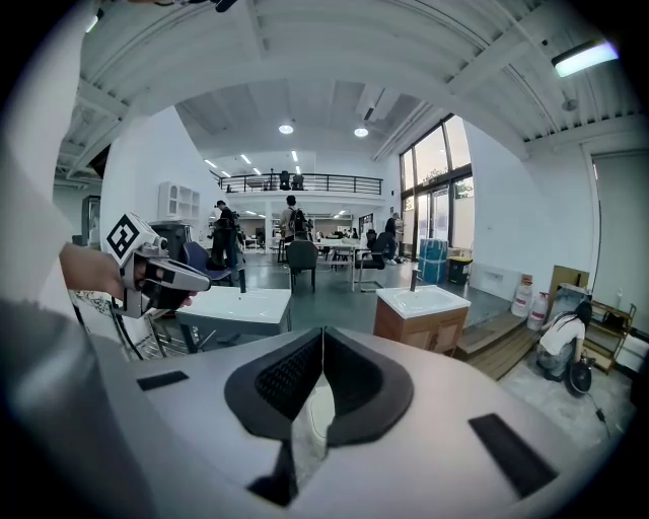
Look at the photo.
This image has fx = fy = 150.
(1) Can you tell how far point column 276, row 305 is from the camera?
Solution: 2.9 feet
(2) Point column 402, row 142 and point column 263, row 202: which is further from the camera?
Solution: point column 263, row 202
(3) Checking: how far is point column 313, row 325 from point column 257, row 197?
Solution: 20.1 feet
